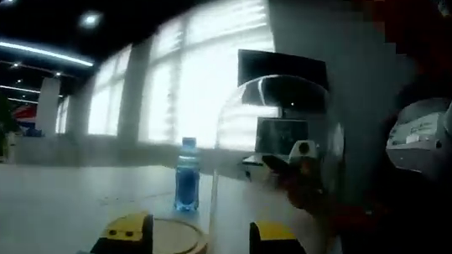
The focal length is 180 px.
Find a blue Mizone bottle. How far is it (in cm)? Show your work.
Pixel: (188, 169)
Opposite edges: (176, 174), (199, 174)
Apparent size = 199 − 176 = 23 px
Actual size ≈ 6.2 cm
Distance from the camera = focal length × actual size / apparent size = 180 × 6.2 / 23 = 48.5 cm
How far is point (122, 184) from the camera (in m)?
0.701
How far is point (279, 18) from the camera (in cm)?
129.0
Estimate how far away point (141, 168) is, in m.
1.202
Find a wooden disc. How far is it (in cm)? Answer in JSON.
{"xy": [180, 243], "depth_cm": 27.7}
